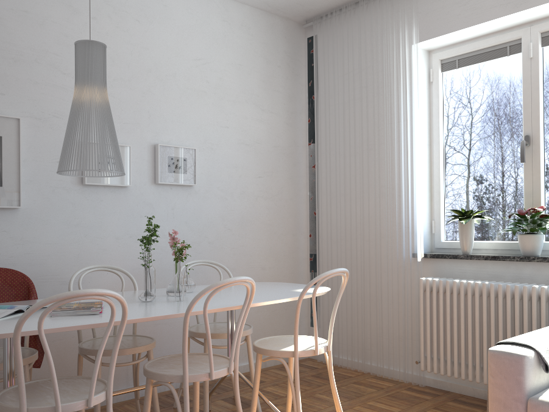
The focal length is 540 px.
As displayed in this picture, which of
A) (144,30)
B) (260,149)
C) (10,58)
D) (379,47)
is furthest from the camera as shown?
(260,149)

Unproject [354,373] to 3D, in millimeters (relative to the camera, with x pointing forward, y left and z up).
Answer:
(4106, -614, -1291)

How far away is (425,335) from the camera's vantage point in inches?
142

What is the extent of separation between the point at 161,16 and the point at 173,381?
265 centimetres

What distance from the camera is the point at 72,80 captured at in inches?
134

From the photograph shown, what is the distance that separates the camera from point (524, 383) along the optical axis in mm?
2175

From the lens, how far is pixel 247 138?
4.32 metres

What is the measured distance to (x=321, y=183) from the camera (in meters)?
4.49

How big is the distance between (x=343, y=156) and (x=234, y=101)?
0.97 m

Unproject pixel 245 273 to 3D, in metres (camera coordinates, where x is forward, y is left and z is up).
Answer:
(4.25, 0.23, -0.53)

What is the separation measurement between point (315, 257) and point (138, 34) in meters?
2.25

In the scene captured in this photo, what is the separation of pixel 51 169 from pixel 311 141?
87.2 inches

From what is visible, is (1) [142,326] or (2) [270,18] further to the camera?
(2) [270,18]

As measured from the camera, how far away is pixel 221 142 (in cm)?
415

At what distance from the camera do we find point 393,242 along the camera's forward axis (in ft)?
12.9

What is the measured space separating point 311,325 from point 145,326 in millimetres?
1569

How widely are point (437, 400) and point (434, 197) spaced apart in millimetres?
1447

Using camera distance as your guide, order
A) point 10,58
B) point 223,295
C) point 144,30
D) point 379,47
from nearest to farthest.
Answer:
1. point 223,295
2. point 10,58
3. point 144,30
4. point 379,47

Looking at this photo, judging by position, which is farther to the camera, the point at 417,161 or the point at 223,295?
the point at 417,161

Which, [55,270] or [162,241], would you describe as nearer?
[55,270]

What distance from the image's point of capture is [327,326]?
443 centimetres

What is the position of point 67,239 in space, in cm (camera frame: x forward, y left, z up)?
(334, 128, -21)

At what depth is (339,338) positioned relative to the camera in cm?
430
